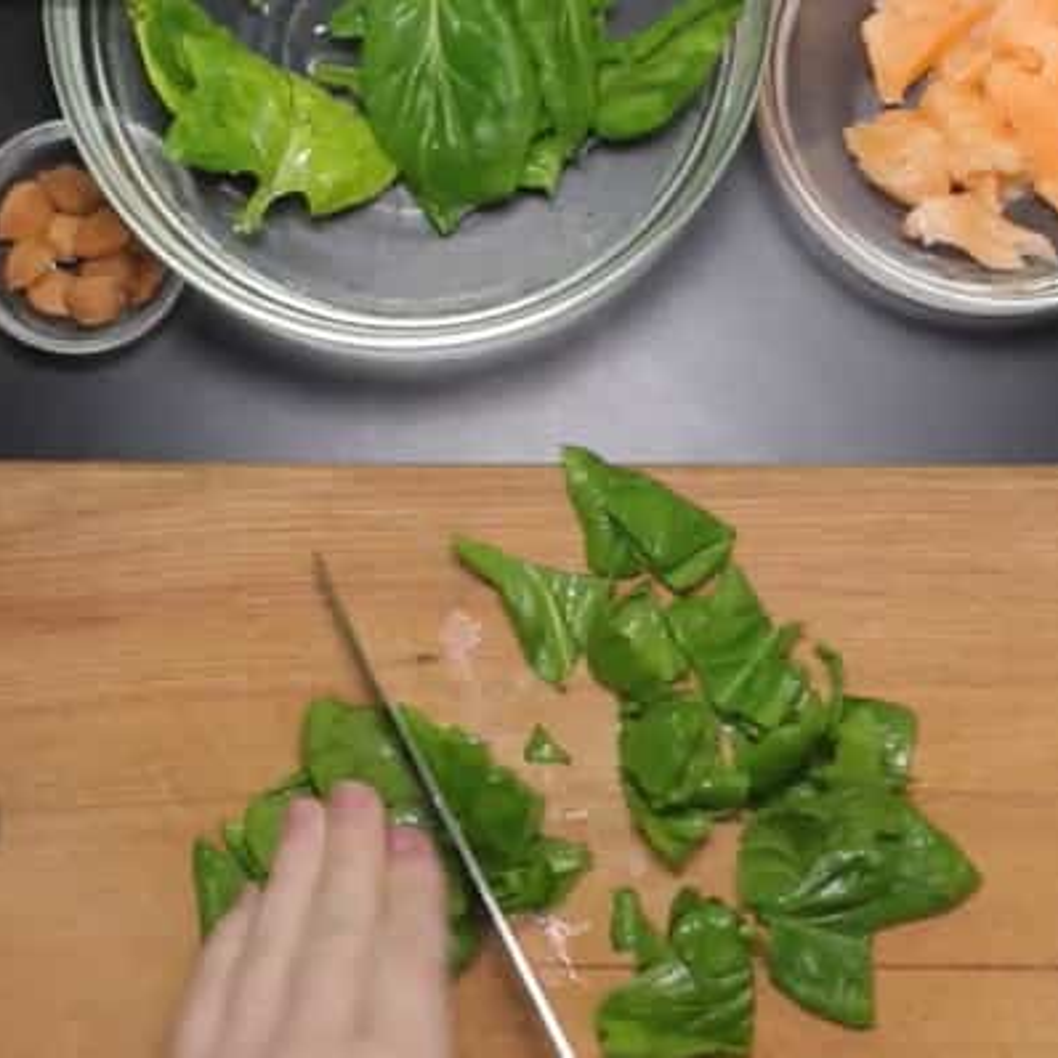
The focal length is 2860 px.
Next: overall length of the chopped green leaf at 849,862. Report lengths in centimetres. -> close to 5.9 cm
How far would I have to move to get from the chopped green leaf at 849,862 to the green spinach leaf at 272,134 in a straight line? Report lengths in centimetres. -> Around 23.5 cm.
I'm curious how wide the green spinach leaf at 272,134 is. Report lengths in centimetres. -> Roughly 4.2 cm.
